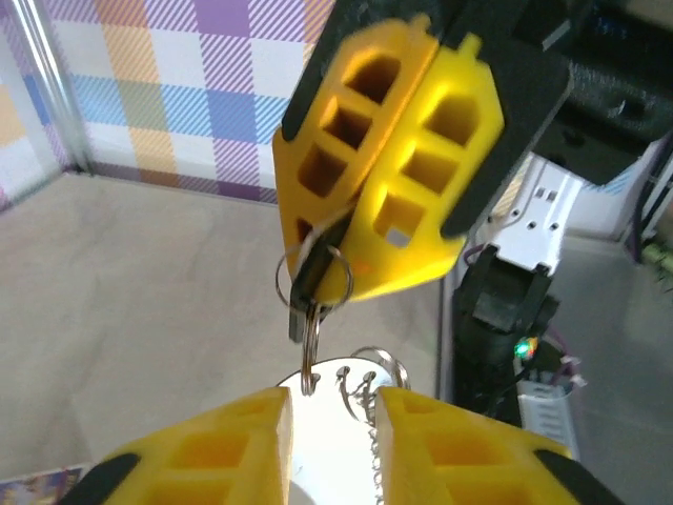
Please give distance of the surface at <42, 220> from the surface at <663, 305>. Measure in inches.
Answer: 37.1 inches
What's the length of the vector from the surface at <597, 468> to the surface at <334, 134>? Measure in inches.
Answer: 17.8 inches
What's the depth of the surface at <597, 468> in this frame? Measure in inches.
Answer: 15.3 inches
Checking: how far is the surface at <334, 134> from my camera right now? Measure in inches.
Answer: 3.8 inches
